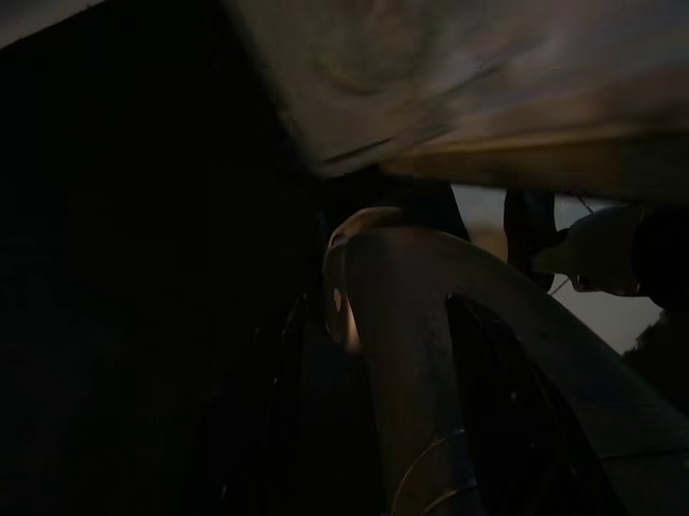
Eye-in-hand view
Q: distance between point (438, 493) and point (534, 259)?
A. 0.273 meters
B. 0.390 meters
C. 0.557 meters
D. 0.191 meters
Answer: C
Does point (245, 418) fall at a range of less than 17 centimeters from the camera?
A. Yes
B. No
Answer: A
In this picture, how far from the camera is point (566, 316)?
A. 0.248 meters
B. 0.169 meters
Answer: B
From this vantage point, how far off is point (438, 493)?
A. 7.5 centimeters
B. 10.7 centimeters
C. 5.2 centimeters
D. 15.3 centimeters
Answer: B
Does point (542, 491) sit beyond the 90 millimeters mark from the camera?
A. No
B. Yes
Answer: A
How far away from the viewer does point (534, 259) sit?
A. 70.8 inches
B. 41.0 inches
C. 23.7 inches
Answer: C
